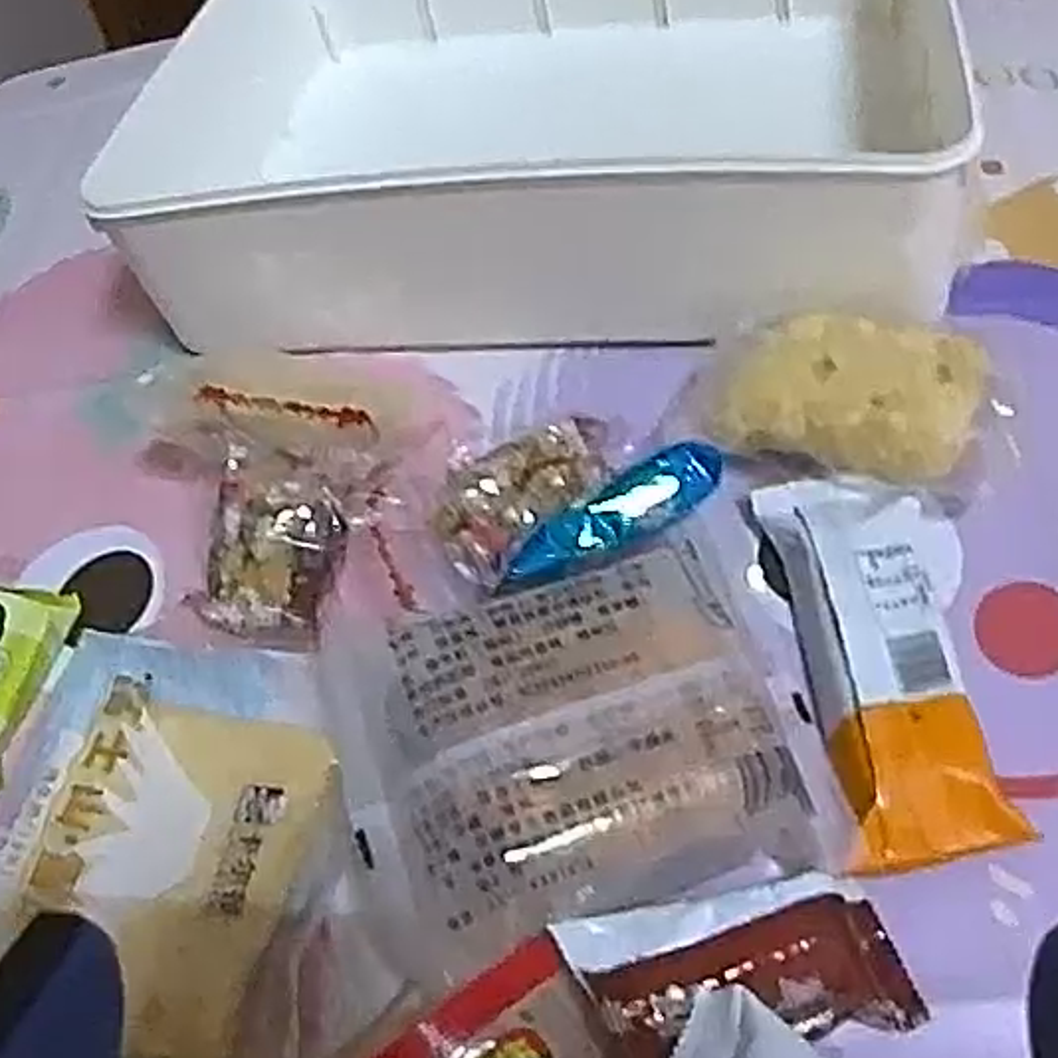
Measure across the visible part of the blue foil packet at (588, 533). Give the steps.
True size ≈ 7.4 cm
Edge pixels: (498, 588), (725, 452)
Size in pixels = √((725 − 498)² + (588 − 452)²) = 265 px
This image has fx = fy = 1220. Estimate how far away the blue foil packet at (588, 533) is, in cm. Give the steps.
Depth = focal length × true size ÷ size in pixels = 1220 × 7.4 ÷ 265 = 34.1 cm
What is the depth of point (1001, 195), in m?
0.449
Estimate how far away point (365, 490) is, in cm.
36.7
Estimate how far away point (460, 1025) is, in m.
0.260
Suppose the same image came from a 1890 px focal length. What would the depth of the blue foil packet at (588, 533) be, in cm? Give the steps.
Depth = focal length × true size ÷ size in pixels = 1890 × 7.4 ÷ 265 = 52.8 cm
